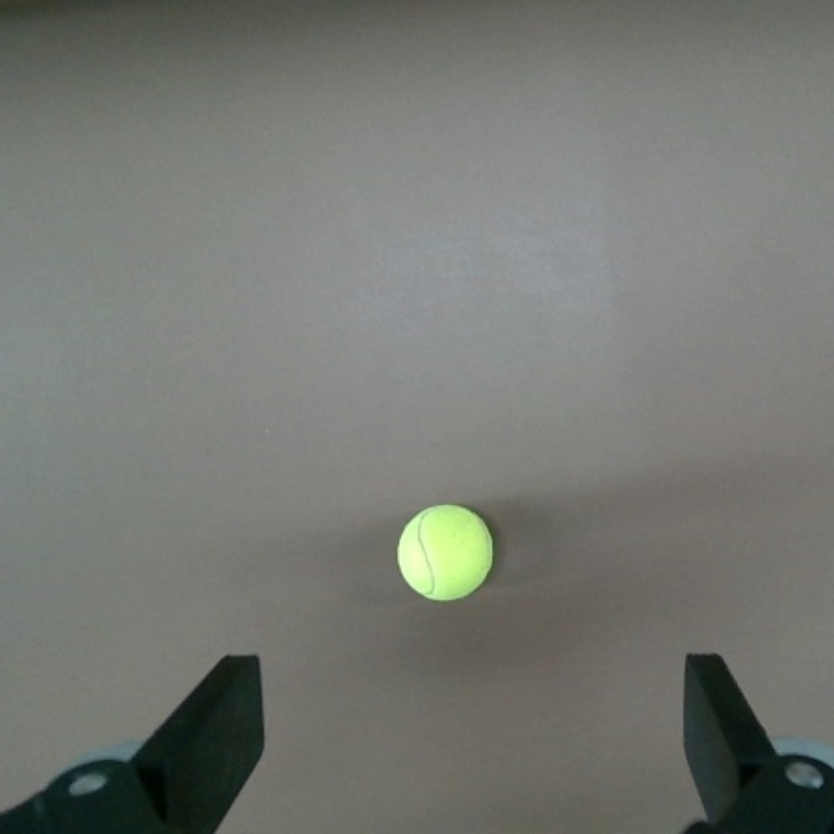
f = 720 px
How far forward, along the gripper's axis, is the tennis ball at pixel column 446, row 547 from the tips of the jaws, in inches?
12.5 inches

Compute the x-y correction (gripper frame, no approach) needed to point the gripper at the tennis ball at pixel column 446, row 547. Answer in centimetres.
4.0 centimetres to the left, 6.7 centimetres down

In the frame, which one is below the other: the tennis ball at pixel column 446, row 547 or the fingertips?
the fingertips

